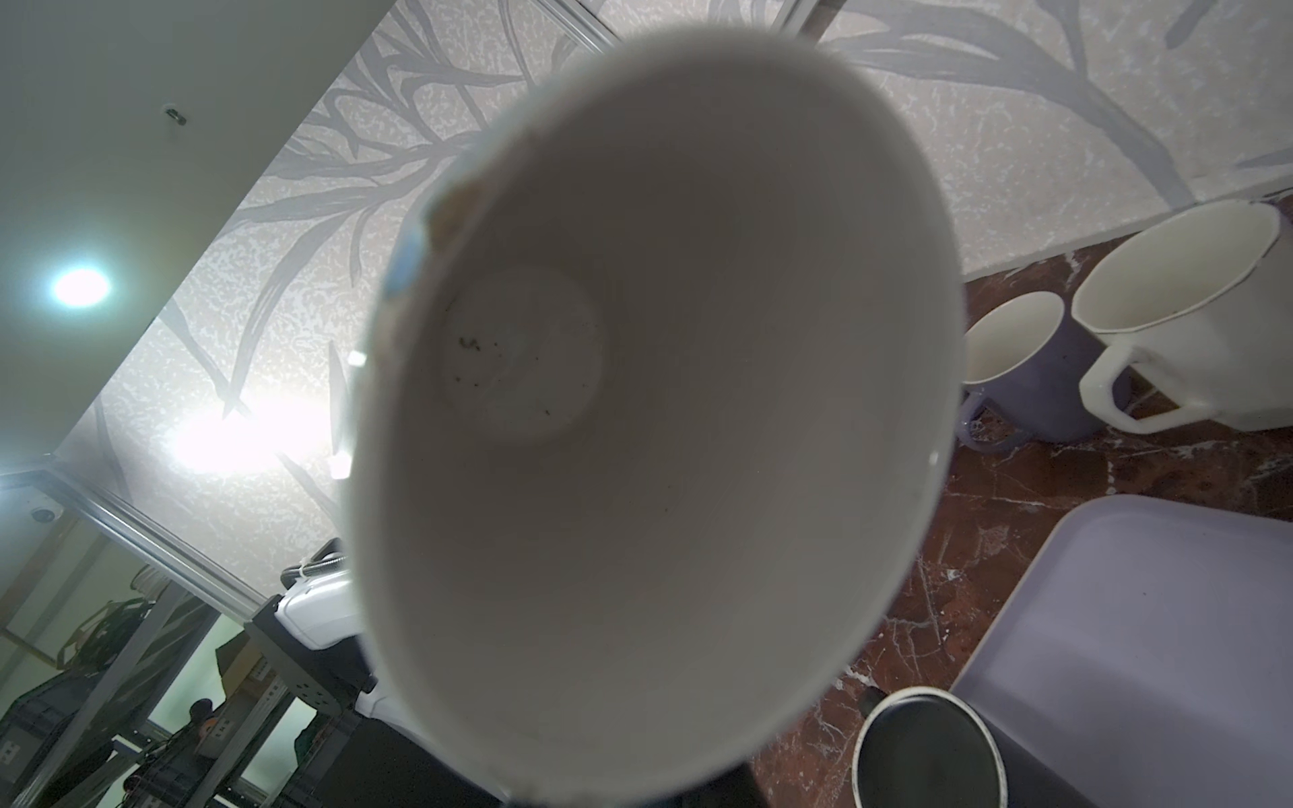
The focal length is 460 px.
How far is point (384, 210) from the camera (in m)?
0.739
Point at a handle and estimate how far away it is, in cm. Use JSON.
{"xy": [1120, 355], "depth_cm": 26.2}
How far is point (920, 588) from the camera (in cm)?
40.3
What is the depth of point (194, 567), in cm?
70.2
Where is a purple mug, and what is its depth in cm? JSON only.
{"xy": [1048, 346], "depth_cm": 33.3}
